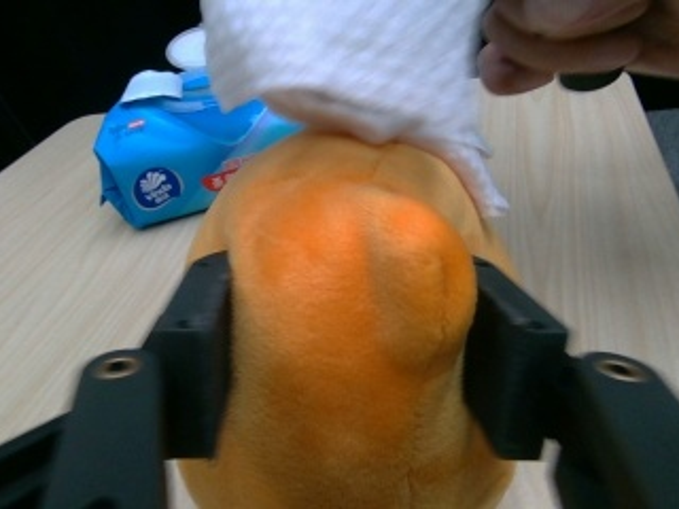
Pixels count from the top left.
1. Guess how far the white textured paper wipe seen at (357, 64) is from the lens.
approx. 0.112 m
2. Is pixel (160, 92) nearer the camera than the plush toy seen at (346, 308), or is it the reverse?
the plush toy seen at (346, 308)
3. From where this photo was taken, how far away is pixel (49, 374)?
approx. 0.241 m
4. Give me the direct distance from the white textured paper wipe seen at (357, 64) to the plush toy seen at (346, 308).
approx. 0.065 m
5. Estimate how far from the lens pixel (249, 113) is.
approx. 0.306 m
6. Please report the distance between the lens and pixel (429, 194).
approx. 0.097 m
7. Which has the larger depth value, pixel (26, 242) or pixel (503, 329)?
pixel (26, 242)
